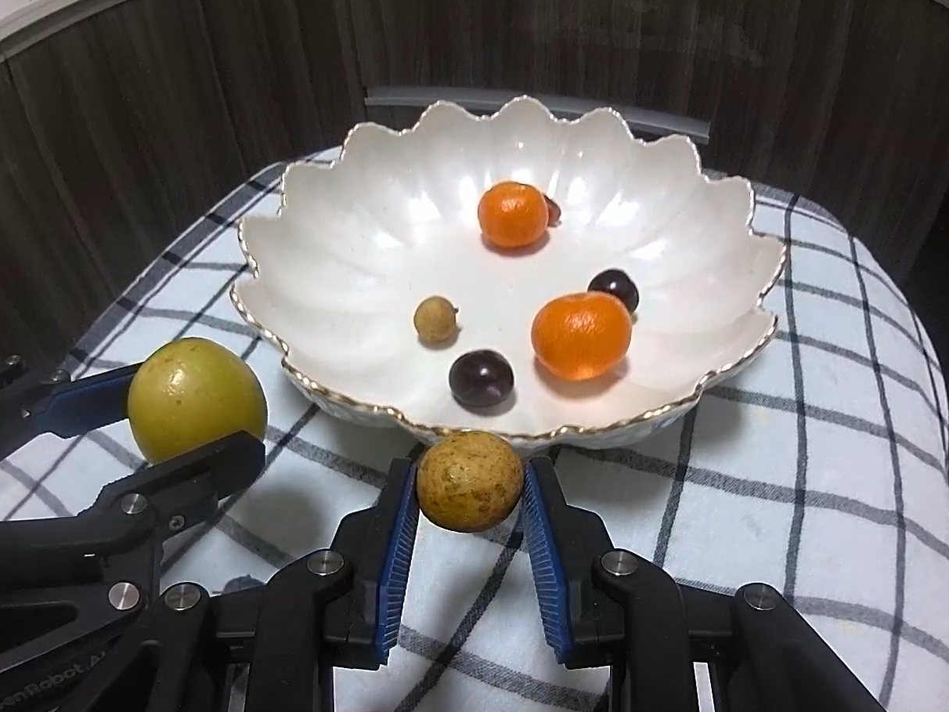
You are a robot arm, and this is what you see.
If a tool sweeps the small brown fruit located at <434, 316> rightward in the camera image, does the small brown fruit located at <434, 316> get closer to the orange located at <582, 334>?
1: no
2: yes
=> 2
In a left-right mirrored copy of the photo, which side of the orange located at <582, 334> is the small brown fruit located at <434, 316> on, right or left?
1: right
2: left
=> 1
